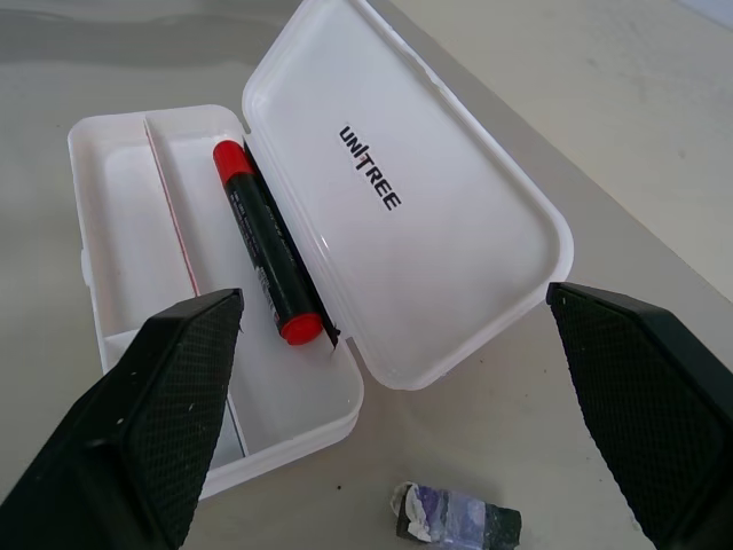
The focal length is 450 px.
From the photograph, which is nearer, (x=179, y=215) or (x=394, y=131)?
(x=394, y=131)

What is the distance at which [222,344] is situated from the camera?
0.292 ft

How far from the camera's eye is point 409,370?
0.154 m

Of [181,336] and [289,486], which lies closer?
[181,336]

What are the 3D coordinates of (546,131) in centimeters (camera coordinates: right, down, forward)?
(14.2, -11.1, 34.6)

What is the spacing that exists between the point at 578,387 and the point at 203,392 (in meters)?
0.073

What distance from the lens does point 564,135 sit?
1.137 feet

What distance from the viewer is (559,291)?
10.1cm

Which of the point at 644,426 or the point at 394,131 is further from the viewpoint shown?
the point at 394,131

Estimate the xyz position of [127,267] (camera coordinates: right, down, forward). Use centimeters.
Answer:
(-10.1, -0.3, 19.4)

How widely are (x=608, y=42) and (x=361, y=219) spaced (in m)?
0.483

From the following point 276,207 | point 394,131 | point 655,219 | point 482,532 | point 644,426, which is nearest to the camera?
point 644,426

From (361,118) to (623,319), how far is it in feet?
0.476

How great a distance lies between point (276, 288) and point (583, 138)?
29.0 centimetres

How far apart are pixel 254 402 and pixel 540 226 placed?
11.6 centimetres

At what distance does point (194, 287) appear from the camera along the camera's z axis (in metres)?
0.194

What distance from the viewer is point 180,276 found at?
196 mm

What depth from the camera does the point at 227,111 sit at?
0.246 metres

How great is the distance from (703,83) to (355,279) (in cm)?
50.6

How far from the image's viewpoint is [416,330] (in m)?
0.156

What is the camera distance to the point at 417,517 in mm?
138

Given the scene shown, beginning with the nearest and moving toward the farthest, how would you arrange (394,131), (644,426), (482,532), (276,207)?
(644,426) < (482,532) < (394,131) < (276,207)

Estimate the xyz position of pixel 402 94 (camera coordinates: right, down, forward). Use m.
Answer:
(0.016, -0.073, 0.181)
